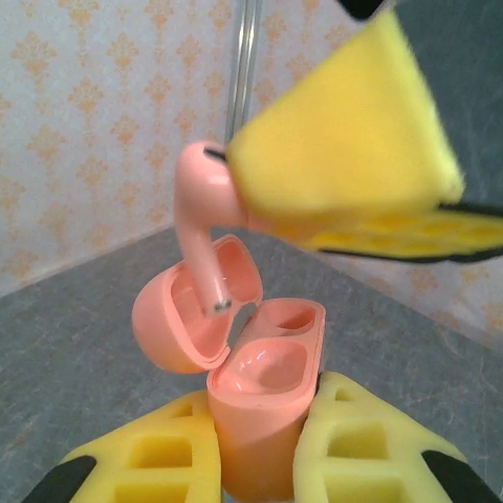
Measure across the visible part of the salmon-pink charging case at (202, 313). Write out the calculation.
True size ~ 2.1 cm
Edges: (174, 265), (227, 355)
Size in pixels = sqrt((227 - 174)**2 + (355 - 265)**2) = 104 px
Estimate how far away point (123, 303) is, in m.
0.67
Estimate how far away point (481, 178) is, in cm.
6.8
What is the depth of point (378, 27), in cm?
6.8
